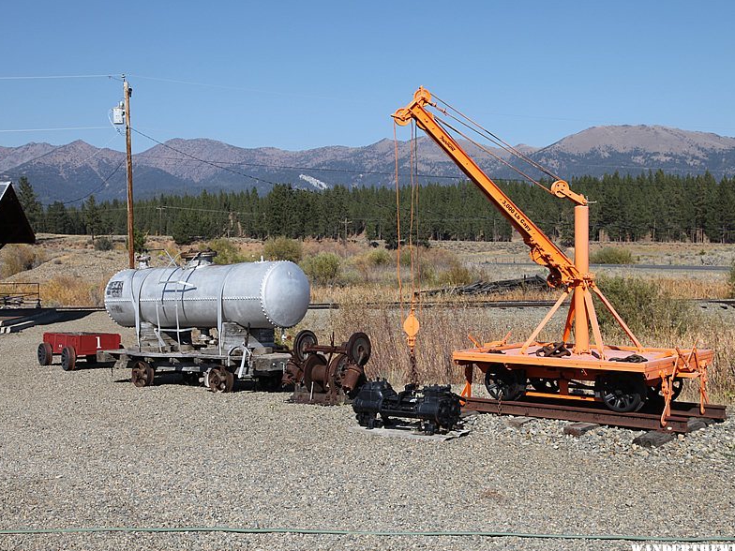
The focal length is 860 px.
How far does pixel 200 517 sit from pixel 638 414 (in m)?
5.97

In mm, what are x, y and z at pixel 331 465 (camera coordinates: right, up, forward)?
(-404, -2130, 9703)

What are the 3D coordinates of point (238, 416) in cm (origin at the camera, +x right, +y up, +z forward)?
(-195, -213, 1310)

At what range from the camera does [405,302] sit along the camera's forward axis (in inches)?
1041

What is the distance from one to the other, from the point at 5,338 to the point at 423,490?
73.3 feet

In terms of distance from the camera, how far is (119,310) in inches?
712

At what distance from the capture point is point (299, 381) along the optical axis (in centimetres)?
1454

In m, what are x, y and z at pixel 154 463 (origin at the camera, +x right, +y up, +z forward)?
(-2.48, -2.18, 10.07)

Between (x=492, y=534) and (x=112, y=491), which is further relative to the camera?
(x=112, y=491)

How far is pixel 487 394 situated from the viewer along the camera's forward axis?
14.1 m

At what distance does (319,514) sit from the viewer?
25.6ft

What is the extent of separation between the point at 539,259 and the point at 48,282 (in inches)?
1771

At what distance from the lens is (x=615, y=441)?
10.4 m

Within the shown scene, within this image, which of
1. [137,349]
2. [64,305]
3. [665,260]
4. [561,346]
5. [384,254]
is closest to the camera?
[561,346]

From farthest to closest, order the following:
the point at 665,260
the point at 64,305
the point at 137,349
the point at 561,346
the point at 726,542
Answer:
the point at 665,260 > the point at 64,305 > the point at 137,349 > the point at 561,346 > the point at 726,542

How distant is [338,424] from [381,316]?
6.72 metres

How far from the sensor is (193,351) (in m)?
16.8

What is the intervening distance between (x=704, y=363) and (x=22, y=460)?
351 inches

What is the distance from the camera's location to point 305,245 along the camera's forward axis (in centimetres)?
6877

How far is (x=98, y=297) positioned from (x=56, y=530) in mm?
36059

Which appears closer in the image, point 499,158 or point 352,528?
point 352,528

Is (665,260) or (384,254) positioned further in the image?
(665,260)

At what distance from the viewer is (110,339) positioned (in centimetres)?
1997
